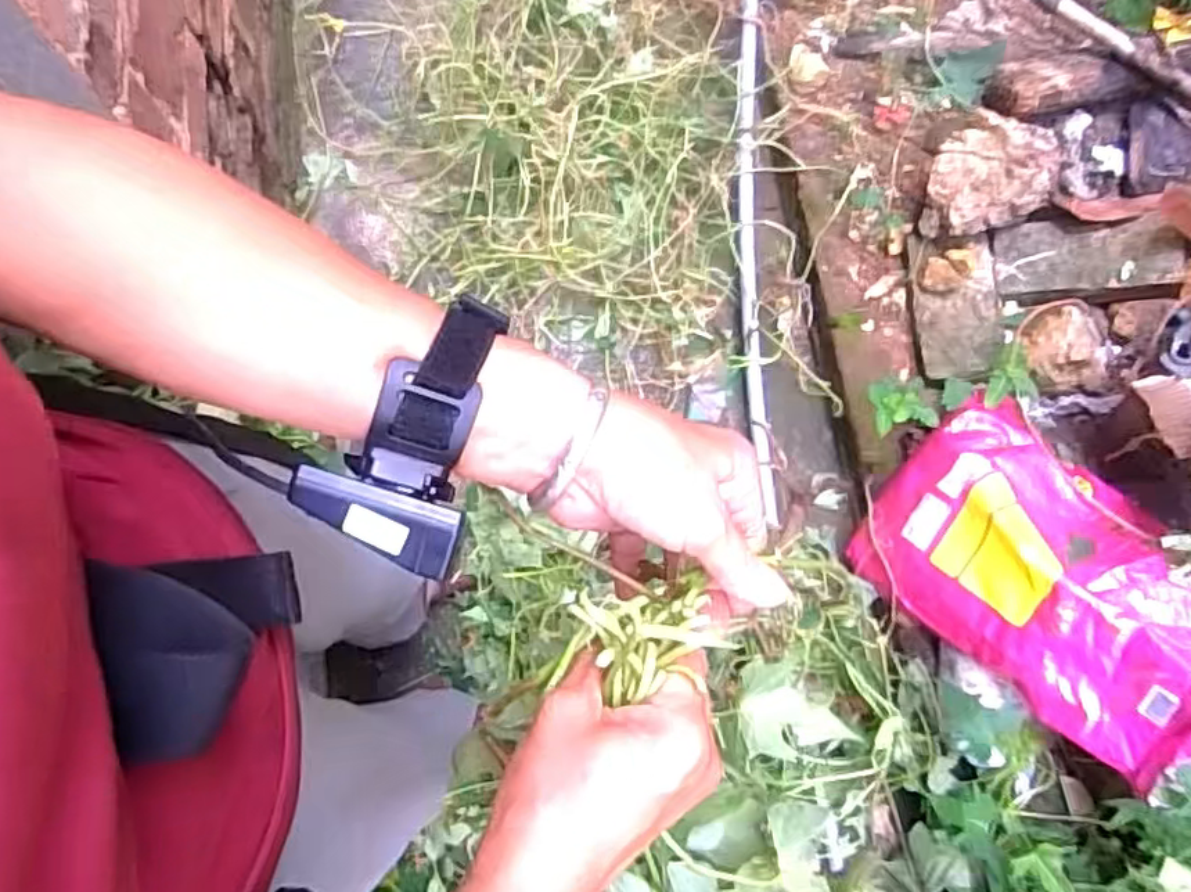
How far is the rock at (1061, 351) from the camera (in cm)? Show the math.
Edges: (1063, 300), (1063, 392)
Physical span ~ 12.9 cm
Apparent span = 392 - 300 = 92 px
Focal length ~ 840 px
Distance = focal length * physical span / apparent span = 840 * 12.9 / 92 = 117.8 cm
